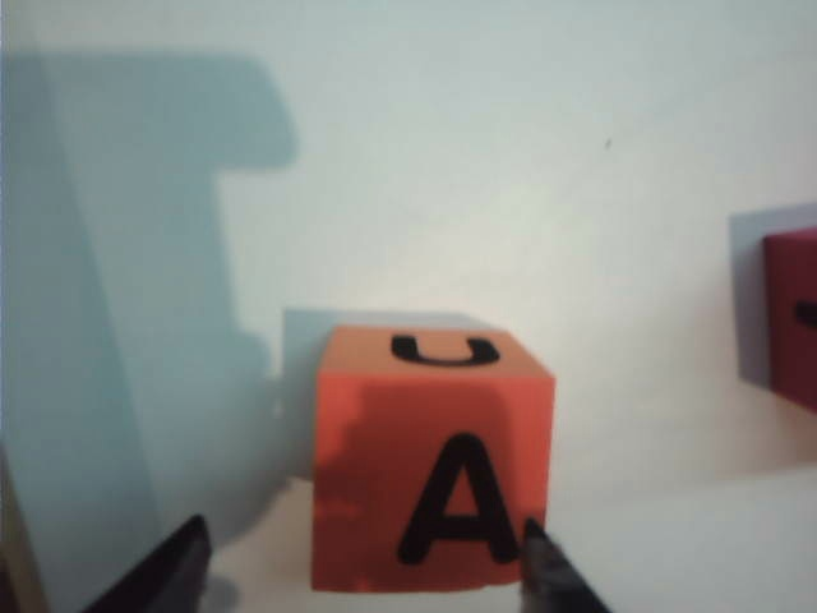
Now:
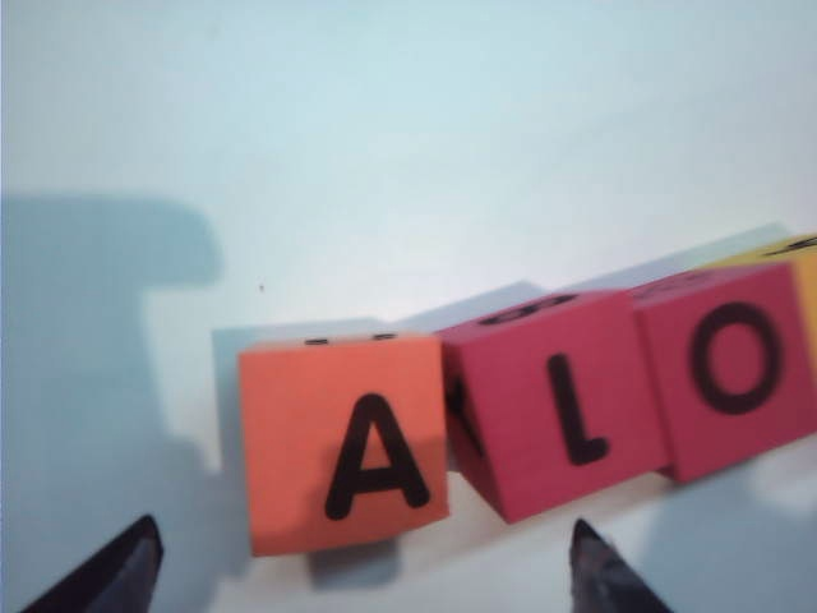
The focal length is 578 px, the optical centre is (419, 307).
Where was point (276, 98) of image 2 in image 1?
out of view
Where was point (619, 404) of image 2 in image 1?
out of view
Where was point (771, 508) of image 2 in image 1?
out of view
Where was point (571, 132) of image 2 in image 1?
out of view
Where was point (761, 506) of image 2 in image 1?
out of view
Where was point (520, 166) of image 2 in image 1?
out of view
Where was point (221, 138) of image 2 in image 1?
out of view
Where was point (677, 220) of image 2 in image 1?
out of view
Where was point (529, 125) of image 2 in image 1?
out of view
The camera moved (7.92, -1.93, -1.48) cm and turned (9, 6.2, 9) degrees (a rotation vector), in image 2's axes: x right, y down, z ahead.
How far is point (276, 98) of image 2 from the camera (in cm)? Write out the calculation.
Match in image 1: out of view, so can't triangulate
Estimated depth ~ 19.3 cm
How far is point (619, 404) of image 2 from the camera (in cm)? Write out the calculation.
Match in image 1: out of view, so can't triangulate
Estimated depth ~ 16.2 cm
